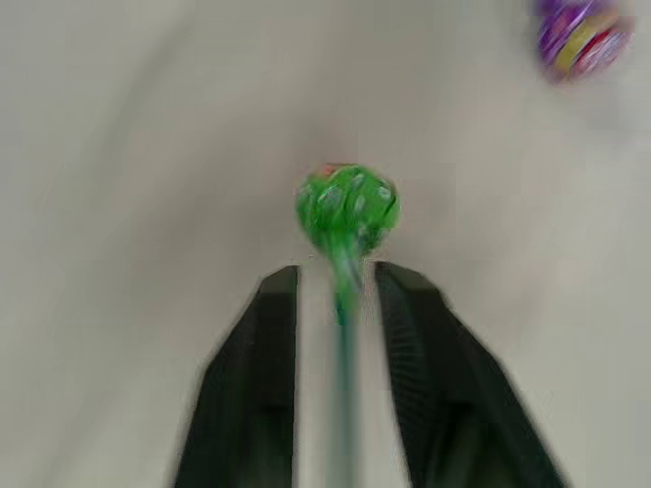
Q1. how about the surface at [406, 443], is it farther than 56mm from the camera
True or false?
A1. True

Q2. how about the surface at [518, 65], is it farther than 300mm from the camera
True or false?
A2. False

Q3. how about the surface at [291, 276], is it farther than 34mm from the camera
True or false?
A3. True

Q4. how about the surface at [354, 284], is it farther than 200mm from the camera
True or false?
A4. False

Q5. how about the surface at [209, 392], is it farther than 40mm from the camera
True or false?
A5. True

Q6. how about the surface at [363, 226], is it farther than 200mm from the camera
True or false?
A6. False

